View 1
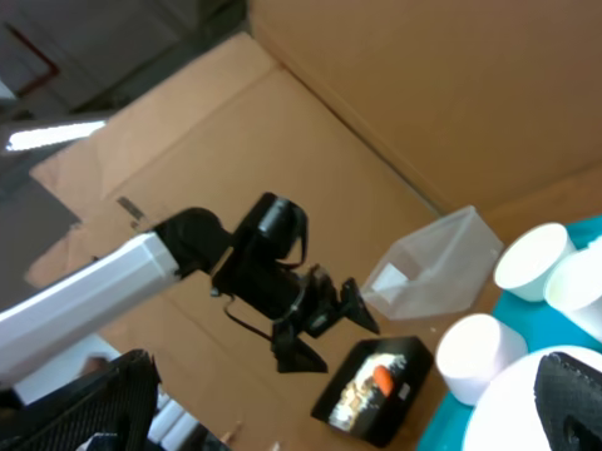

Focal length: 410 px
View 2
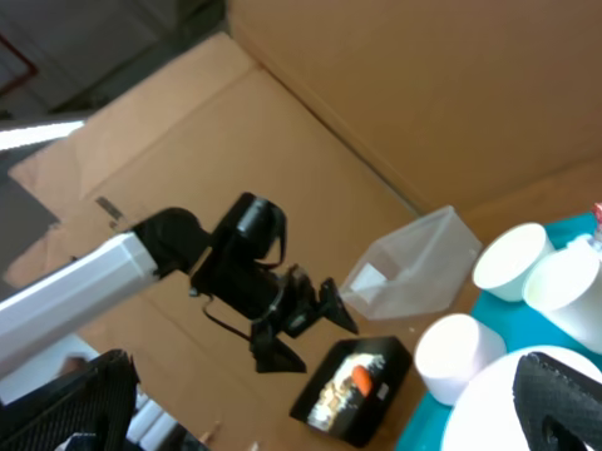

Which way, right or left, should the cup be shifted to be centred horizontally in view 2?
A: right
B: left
B
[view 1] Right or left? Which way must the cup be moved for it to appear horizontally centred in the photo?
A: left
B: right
A
